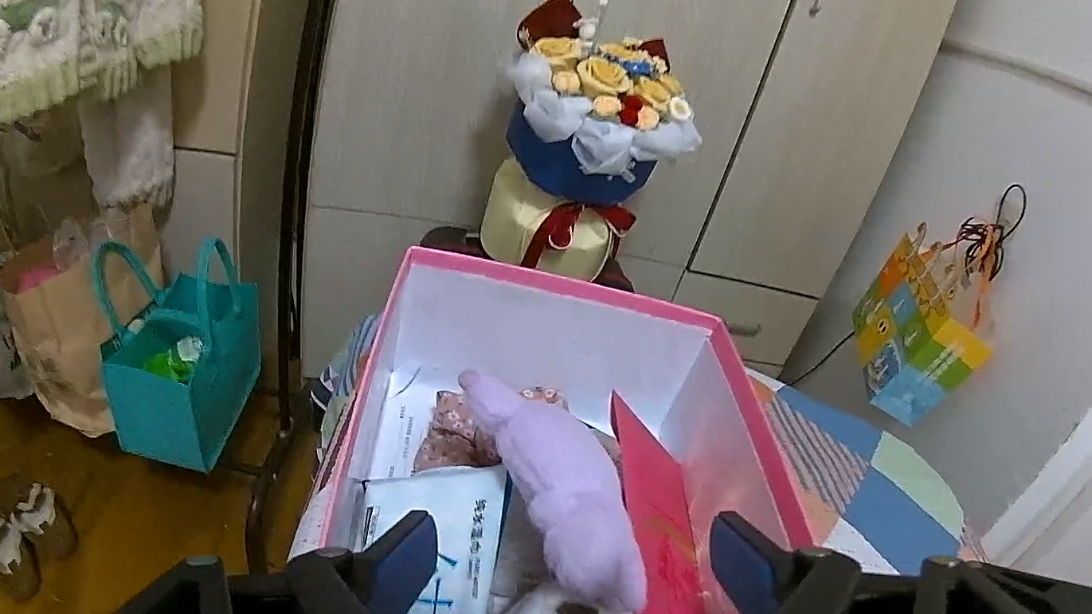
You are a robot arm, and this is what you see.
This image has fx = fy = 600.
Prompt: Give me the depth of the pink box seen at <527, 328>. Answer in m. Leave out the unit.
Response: 0.372

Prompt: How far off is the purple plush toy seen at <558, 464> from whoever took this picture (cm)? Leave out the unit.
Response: 23.9

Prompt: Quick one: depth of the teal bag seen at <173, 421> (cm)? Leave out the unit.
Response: 73.9

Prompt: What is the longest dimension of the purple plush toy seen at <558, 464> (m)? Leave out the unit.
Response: 0.101

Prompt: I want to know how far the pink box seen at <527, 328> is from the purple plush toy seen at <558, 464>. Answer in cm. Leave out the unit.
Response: 15.0

